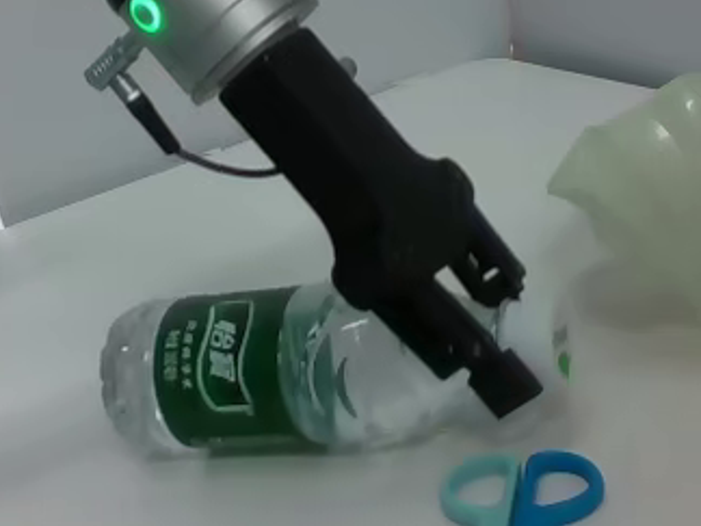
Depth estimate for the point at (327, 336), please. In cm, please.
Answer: 47.9 cm
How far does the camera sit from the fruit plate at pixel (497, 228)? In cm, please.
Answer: not found
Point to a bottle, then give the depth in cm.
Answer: (312, 366), 47.6 cm
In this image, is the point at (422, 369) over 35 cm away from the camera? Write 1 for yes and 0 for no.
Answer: 1
